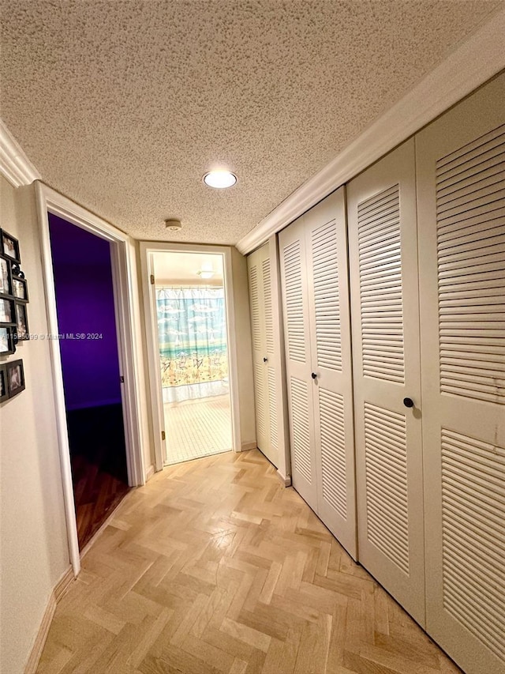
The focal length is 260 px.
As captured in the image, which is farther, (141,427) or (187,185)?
(141,427)

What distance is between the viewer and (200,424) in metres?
3.62

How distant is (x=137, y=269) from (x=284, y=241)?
1366mm

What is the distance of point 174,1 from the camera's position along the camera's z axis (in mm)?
616

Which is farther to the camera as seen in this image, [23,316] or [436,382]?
[23,316]

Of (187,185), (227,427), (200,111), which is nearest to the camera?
(200,111)

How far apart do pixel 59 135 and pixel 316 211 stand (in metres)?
1.28

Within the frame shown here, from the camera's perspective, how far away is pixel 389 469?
1.24 meters

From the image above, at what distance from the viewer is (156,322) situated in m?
2.53

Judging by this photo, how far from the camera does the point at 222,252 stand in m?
2.67

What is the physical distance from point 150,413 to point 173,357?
216 centimetres

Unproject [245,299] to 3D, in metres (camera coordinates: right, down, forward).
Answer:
(-0.07, -0.39, 2.80)

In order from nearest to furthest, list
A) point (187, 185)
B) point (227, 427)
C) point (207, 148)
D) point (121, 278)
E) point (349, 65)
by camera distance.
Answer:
1. point (349, 65)
2. point (207, 148)
3. point (187, 185)
4. point (121, 278)
5. point (227, 427)

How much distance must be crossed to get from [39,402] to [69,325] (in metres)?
3.29

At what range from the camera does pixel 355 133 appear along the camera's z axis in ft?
3.64

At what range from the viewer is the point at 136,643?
114 cm

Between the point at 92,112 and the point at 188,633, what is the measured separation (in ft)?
6.98

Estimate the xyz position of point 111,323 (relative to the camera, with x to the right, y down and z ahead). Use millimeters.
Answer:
(-2327, -222, 4348)

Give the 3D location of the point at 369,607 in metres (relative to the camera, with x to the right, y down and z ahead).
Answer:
(0.55, 1.27, 1.24)

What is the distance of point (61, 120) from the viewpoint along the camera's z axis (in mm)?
946

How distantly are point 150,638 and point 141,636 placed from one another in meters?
0.04

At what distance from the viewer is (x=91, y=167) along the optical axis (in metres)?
1.25

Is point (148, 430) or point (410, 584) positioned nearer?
point (410, 584)
